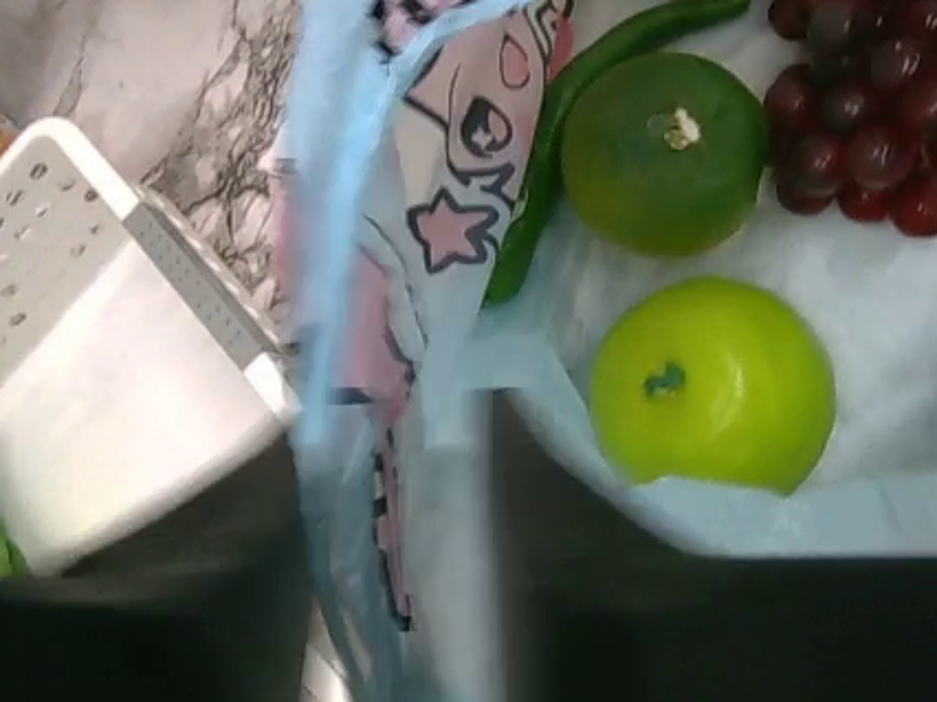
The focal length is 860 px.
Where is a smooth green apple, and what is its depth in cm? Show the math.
Position in the image: (709, 377)
Opposite edges: (593, 374), (834, 392)
Span in the image = sqrt((834 - 593)**2 + (392 - 374)**2) = 242 px
True span ~ 7.6 cm
Distance from the camera = focal length * true span / span in the image = 860 * 7.6 / 242 = 27.0 cm
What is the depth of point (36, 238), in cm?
37.6
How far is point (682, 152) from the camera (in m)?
0.291
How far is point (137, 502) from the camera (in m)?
0.392
